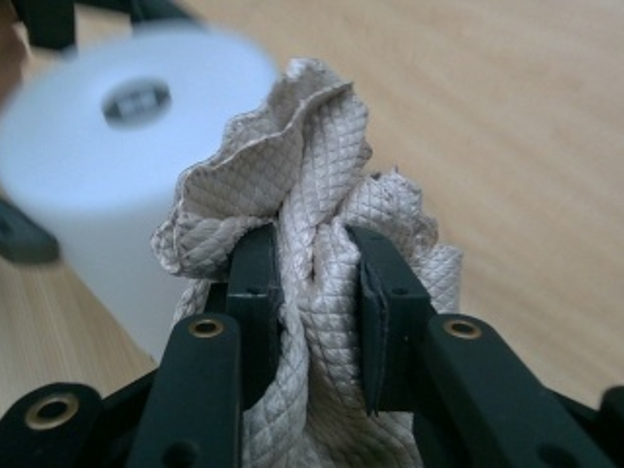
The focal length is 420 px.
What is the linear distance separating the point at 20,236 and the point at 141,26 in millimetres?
96

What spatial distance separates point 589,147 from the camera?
261mm

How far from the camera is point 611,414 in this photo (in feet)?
0.198

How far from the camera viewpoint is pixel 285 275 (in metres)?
0.091

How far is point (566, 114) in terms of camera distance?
0.280 metres

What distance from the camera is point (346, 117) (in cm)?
10.4

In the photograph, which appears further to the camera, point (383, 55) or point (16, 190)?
point (383, 55)

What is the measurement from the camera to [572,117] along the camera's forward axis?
0.908 ft

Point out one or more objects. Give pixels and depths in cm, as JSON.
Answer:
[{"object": "bunched beige cloth", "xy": [305, 225], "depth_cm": 9.7}]

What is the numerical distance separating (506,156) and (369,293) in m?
0.214

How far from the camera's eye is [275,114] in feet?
0.316

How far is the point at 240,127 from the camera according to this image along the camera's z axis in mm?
90

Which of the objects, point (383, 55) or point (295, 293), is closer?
point (295, 293)

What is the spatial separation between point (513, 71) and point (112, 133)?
0.965ft

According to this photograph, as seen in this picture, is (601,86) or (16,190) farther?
(601,86)

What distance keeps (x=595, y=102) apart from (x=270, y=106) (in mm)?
273

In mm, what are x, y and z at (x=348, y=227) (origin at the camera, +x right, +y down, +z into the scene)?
(8, -2, 101)

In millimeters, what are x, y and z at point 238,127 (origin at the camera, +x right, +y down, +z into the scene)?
(-16, -23, 90)
